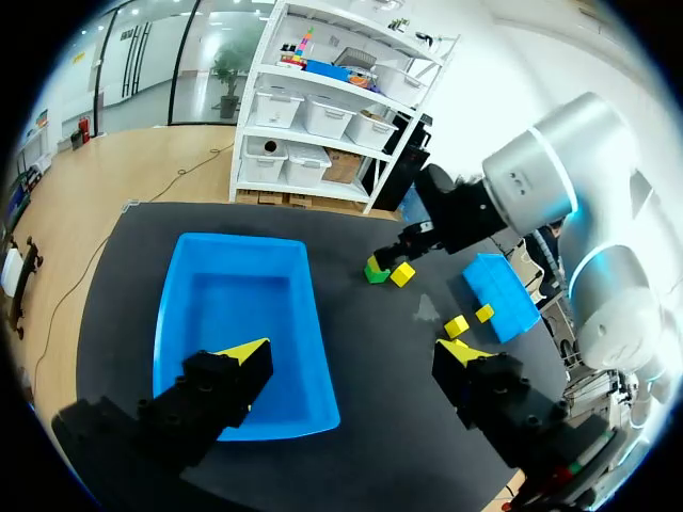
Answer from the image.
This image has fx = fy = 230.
- camera depth of the spot at <401, 433>: 231 mm
- d(the spot at <189, 160>, the spot at <396, 441>): 2275 mm
- the spot at <396, 441>/the spot at <189, 160> farther from lens: the spot at <189, 160>
- the spot at <197, 302> distance from lens: 242 mm
- range to the spot at <406, 161>: 1699 mm
- the spot at <197, 302> distance from the spot at <401, 433>: 323 mm
- estimated depth of the spot at <448, 427>: 254 mm
- lens-to-spot at <360, 76> distance: 1129 mm
